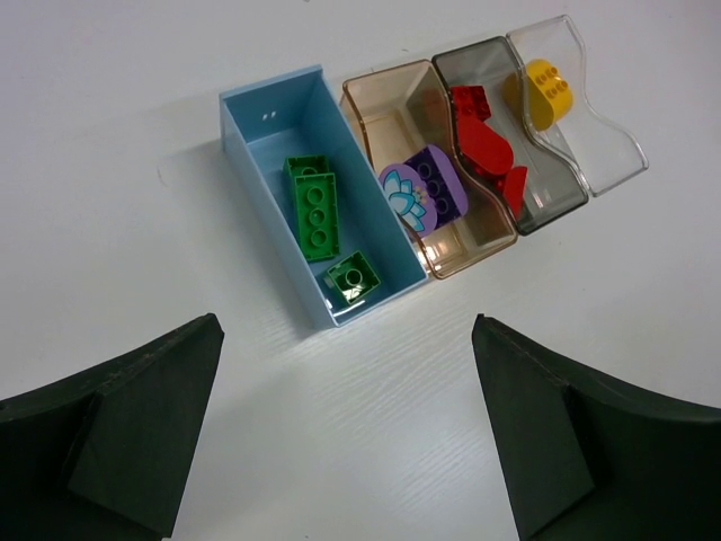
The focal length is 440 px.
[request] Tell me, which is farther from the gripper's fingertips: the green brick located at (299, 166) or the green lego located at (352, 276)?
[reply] the green brick
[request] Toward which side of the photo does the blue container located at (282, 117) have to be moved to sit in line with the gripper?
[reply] right
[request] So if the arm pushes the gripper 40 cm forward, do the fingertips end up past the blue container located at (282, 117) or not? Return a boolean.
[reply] true
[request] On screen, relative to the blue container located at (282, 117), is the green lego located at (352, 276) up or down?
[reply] down
